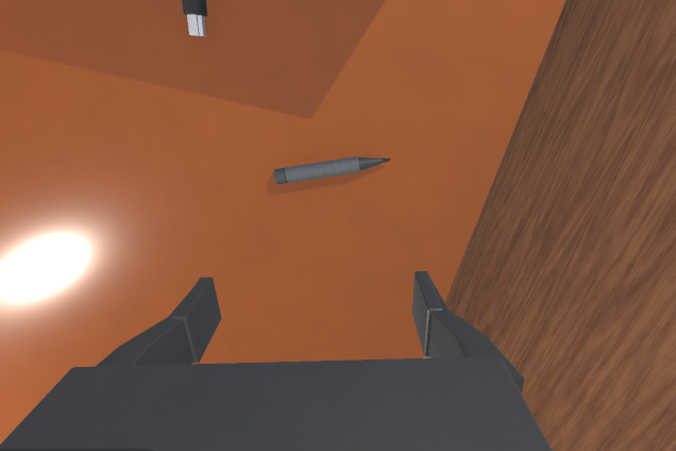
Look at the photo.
Question: Tell me how much farther the gripper must advance to line up with the marker. [inches] Round it.
Answer: 8 inches

Question: Looking down the gripper's axis, how far ahead of the tips is the spot at 473,172? [inches] Round it.
Answer: 8 inches

Question: Moving forward 16 inches along where it's aimed, does the hand stay short of the spot at 367,35?
Answer: nope

Question: Is it a move to the right to line the TCP up with the spot at 367,35?
Answer: yep

Question: In the wrist view, how should the gripper be shifted to sit in line with the spot at 348,118? [inches] Round it.
Answer: right 1 inch and up 2 inches

Question: Relative to the hand, does the spot at 473,172 fall on the left or right?
Answer: right

